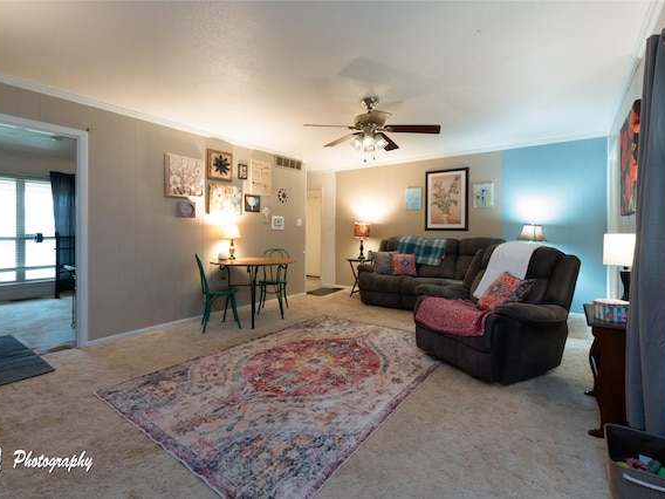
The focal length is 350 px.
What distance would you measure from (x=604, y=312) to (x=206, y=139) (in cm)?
435

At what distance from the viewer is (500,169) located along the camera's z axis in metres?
5.24

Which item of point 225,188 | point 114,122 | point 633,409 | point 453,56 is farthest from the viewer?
point 225,188

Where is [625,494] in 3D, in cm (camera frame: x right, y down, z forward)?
(111, 93, 135)

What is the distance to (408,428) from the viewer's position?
202cm

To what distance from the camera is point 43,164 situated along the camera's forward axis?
5.86 meters

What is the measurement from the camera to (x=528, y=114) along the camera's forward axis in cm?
389

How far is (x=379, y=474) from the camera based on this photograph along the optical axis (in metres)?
1.63

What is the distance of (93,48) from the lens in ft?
7.95

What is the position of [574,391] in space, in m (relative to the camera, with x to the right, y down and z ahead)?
(1.71, 1.01, 2.53)

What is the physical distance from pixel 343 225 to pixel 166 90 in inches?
166

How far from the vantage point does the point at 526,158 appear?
5058 millimetres

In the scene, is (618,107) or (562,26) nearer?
(562,26)

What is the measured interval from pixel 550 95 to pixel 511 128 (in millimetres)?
1012

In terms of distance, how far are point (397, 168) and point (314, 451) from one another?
5.18 metres

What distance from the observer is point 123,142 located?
11.8 feet

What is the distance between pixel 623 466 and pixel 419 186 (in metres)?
4.96

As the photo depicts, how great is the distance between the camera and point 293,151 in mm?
5568

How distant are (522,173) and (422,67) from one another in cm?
311

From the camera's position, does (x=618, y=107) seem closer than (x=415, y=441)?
No

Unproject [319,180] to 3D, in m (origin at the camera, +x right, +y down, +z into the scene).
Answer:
(-0.29, -1.41, 7.14)

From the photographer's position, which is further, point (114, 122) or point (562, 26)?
point (114, 122)

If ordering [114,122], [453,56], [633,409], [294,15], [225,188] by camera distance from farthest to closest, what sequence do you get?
[225,188] > [114,122] > [453,56] > [294,15] > [633,409]
